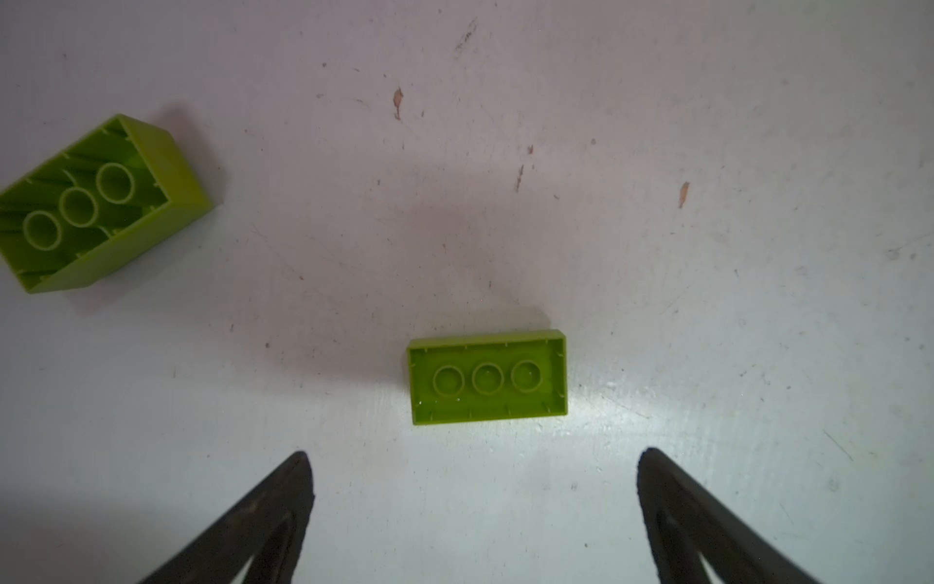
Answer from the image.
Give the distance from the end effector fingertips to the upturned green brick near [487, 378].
0.04 m.
